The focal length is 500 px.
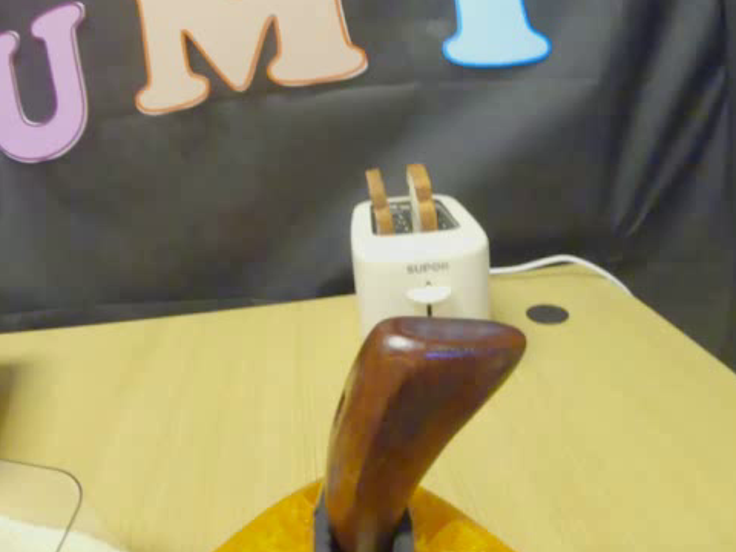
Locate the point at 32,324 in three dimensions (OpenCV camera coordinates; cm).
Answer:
(-66.0, 10.4, 80.6)

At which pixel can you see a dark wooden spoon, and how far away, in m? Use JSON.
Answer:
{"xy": [404, 413], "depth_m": 0.084}

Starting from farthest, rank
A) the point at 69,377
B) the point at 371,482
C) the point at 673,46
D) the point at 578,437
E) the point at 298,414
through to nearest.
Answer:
the point at 673,46 → the point at 69,377 → the point at 298,414 → the point at 578,437 → the point at 371,482

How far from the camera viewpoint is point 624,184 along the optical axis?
2.455 ft

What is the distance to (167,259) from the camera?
2.590 ft

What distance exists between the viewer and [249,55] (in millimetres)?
665

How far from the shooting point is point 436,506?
0.118 metres

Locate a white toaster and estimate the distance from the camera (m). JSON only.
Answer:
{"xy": [419, 256], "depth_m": 0.413}

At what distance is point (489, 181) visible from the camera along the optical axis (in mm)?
743

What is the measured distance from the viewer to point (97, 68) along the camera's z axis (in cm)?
64.7

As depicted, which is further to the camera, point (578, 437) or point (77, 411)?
point (77, 411)

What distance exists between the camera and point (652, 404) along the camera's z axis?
401 mm

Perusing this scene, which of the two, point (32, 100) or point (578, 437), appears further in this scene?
point (32, 100)

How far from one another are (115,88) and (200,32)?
0.554 feet

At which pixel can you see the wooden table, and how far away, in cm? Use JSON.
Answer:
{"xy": [657, 459], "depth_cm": 33.2}

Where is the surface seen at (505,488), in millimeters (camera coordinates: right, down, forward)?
(105, 184, 335)

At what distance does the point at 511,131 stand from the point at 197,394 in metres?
0.611

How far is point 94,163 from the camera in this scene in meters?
0.711

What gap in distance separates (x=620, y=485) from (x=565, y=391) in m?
0.141

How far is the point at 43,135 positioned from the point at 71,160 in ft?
0.265
